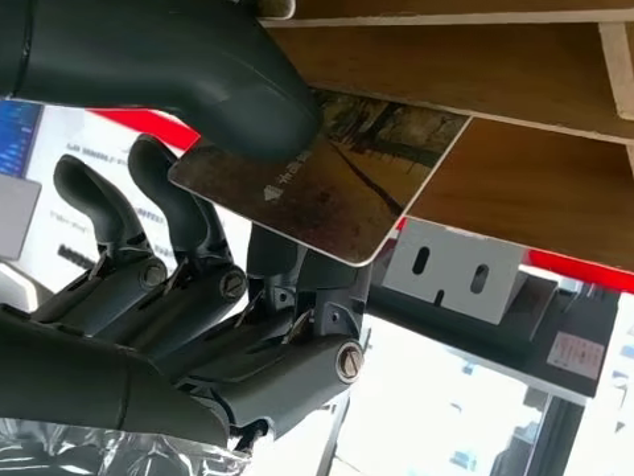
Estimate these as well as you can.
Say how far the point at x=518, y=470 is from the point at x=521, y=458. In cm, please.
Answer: 7.5 centimetres
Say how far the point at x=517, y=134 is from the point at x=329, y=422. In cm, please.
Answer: 418.3 centimetres
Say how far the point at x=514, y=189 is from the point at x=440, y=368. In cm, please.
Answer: 396.9 centimetres
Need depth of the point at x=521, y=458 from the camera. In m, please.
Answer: 3.519 metres
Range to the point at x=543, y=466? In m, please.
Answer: 3.337 metres
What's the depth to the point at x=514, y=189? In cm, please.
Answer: 13.2 centimetres
